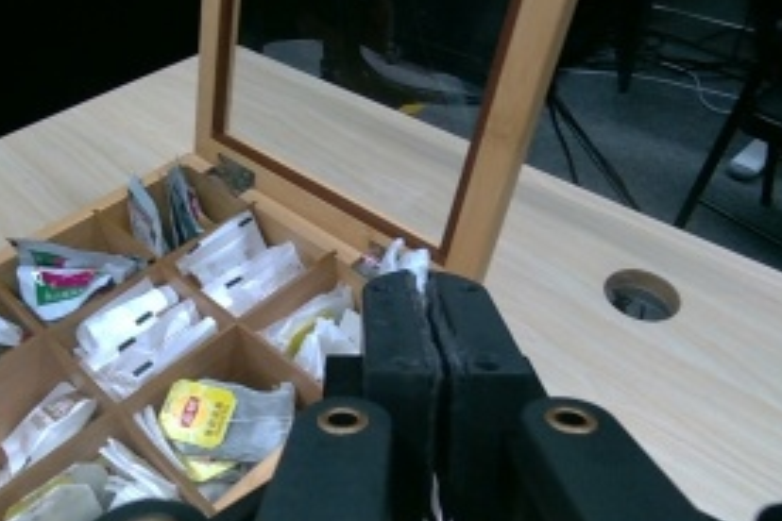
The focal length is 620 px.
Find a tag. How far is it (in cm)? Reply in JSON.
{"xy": [196, 411], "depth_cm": 28.6}
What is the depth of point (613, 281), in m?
0.438
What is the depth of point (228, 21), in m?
0.372
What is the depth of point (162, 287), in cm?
34.7
